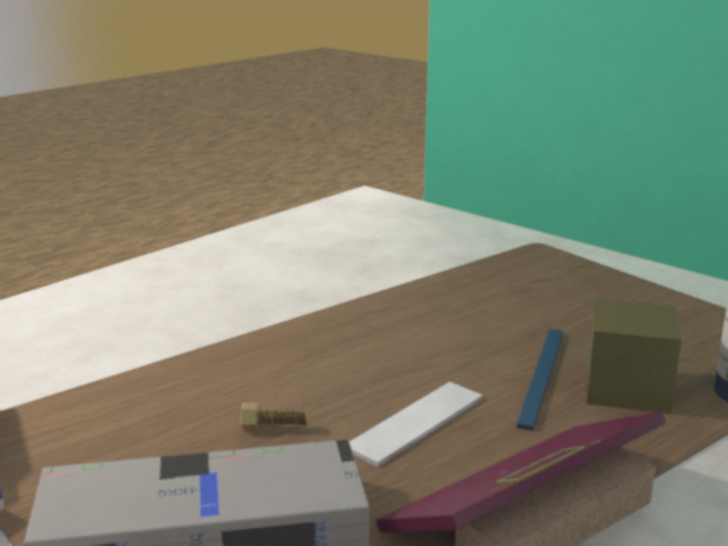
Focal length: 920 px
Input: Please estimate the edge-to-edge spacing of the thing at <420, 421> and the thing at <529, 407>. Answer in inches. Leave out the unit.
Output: 1
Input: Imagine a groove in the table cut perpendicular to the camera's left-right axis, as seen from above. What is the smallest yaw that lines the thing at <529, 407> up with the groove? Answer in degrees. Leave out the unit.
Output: 18
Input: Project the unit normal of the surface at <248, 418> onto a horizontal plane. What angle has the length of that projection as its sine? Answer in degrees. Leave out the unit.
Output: 62
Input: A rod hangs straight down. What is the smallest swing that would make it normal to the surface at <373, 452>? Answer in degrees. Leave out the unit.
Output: 1
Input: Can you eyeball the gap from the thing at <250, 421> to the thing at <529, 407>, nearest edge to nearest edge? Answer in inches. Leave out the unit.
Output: 5
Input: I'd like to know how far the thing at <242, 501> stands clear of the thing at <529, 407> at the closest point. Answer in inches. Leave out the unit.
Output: 5
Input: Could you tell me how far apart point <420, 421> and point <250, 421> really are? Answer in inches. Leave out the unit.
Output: 4
